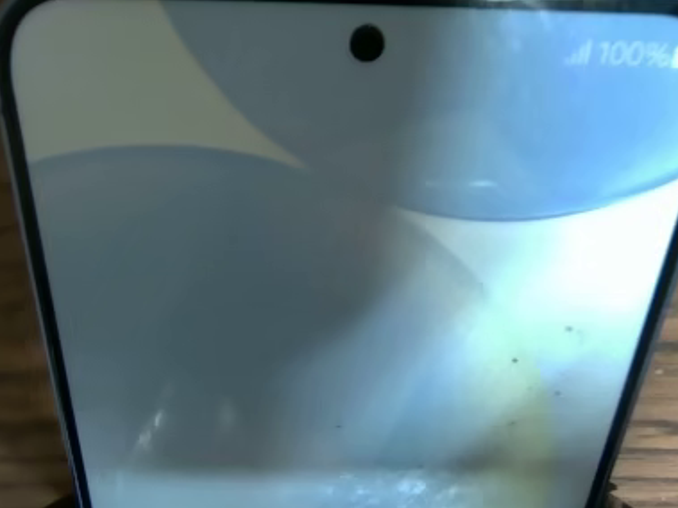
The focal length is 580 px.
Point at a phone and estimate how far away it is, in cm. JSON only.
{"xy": [360, 192], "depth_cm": 6.1}
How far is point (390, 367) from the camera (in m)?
0.070
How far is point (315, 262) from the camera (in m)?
0.064
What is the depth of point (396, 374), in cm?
7.1
